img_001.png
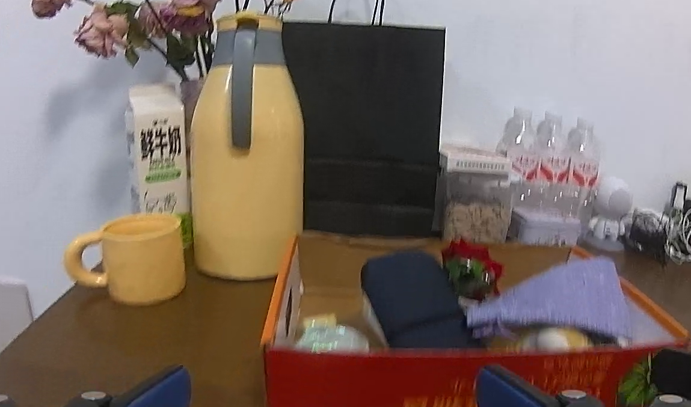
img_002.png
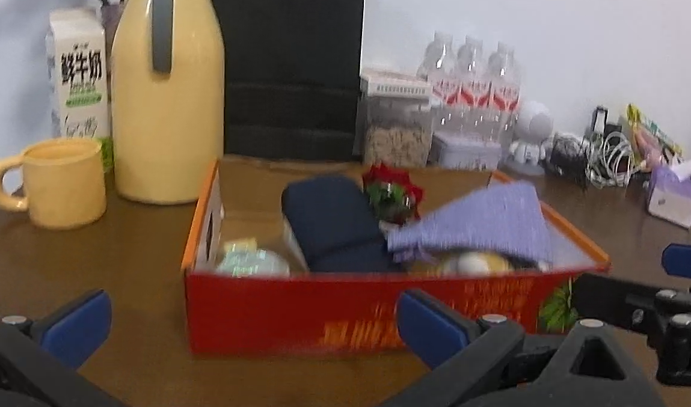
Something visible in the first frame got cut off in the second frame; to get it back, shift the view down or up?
Up.
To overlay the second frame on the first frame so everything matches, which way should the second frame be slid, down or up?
Down.
